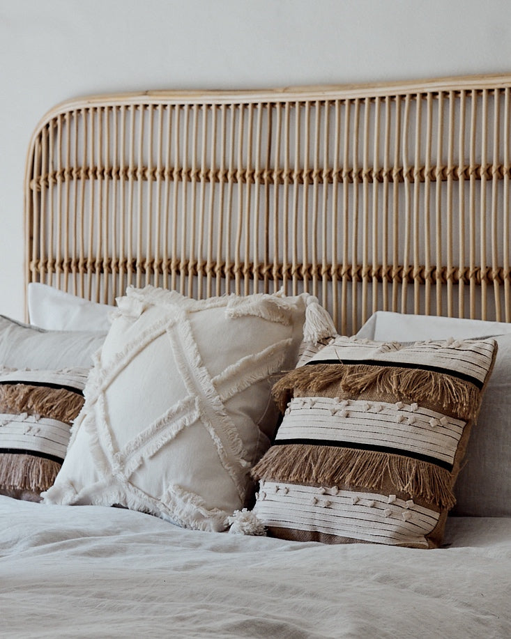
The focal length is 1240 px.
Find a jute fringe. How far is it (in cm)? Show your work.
Pixel: (382, 383)
Endpoints: (281, 378), (479, 394)
Size in the image = sqrt((479 - 281)^2 + (394 - 378)^2) = 199 px
Physical size: about 40.2 cm
Depth = focal length * physical size / size in the image = 1240 * 40.2 / 199 = 250.5 cm
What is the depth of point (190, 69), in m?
3.58
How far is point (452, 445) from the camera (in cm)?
244.4
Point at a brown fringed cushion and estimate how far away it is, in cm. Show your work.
Pixel: (372, 442)
Endpoints: (272, 534), (491, 339)
Size in the image = sqrt((491 - 272)^2 + (534 - 339)^2) = 293 px
Physical size: about 58.4 cm
Depth = focal length * physical size / size in the image = 1240 * 58.4 / 293 = 247.2 cm
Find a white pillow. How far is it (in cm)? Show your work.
Pixel: (182, 404)
Endpoints: (104, 504), (265, 295)
Size in the image = sqrt((265 - 104)^2 + (504 - 295)^2) = 264 px
Physical size: about 57.6 cm
Depth = focal length * physical size / size in the image = 1240 * 57.6 / 264 = 270.5 cm
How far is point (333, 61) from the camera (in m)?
3.37
